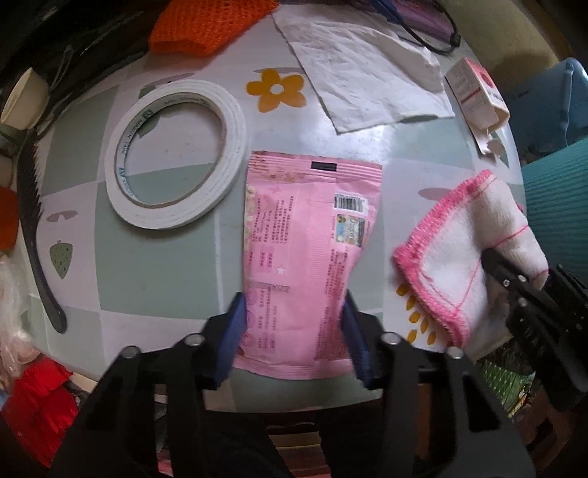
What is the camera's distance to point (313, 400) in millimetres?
126

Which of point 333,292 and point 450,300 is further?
point 450,300

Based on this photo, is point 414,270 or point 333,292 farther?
point 414,270

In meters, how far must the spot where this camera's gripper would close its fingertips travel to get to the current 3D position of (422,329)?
0.098

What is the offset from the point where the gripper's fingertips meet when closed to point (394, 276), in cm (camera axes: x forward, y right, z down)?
(0.4, 6.6, -1.1)

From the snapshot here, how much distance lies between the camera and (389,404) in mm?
43

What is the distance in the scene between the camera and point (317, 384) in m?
0.127

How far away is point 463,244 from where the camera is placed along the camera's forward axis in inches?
5.48

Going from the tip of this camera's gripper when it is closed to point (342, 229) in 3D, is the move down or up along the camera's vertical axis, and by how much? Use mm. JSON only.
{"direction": "up", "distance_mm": 39}

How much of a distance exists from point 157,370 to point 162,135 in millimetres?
140

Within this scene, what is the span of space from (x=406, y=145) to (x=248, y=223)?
4.77 inches

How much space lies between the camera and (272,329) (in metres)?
0.107

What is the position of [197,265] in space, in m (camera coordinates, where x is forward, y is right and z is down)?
(0.126, -0.056, 0.015)

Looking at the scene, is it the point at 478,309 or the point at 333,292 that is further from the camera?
the point at 478,309

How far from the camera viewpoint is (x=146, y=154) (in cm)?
12.4

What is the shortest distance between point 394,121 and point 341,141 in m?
0.048

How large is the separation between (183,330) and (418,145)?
0.673ft

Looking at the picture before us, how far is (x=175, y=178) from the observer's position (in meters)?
0.125

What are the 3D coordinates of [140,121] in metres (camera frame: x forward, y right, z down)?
(0.120, -0.109, -0.085)

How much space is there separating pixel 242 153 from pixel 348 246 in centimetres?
7.8

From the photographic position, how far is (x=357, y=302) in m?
0.132

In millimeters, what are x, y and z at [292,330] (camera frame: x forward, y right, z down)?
(106, 0, 45)

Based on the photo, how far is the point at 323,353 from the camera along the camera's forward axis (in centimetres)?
10.9

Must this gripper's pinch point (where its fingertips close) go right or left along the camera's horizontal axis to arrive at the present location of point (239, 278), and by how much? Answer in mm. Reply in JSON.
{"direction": "left", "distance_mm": 31}

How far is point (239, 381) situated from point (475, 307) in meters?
0.192
